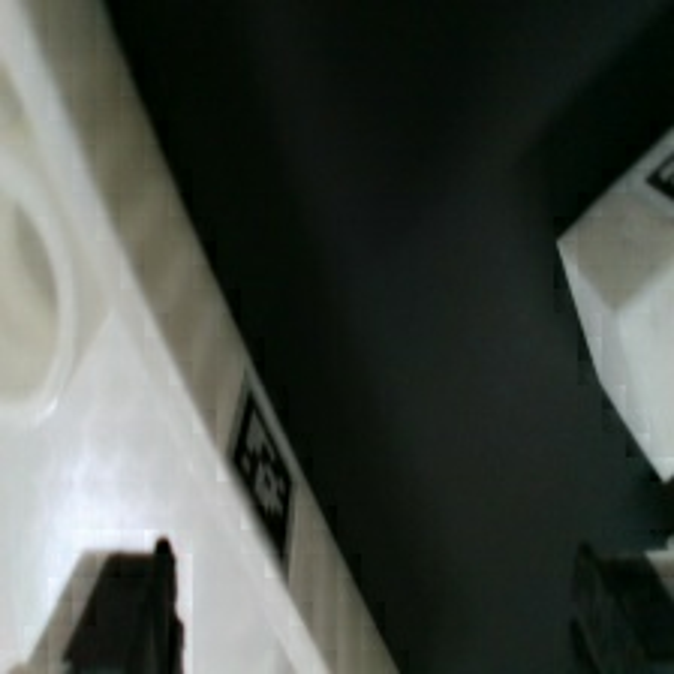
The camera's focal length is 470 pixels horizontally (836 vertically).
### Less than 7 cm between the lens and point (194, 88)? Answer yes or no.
No

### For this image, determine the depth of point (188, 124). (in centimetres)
About 12.3 cm

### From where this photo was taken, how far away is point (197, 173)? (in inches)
About 4.9 in

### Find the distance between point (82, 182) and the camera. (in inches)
About 3.5 in

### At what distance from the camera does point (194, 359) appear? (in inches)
About 4.2 in

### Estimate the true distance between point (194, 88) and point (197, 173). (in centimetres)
About 1.2 cm

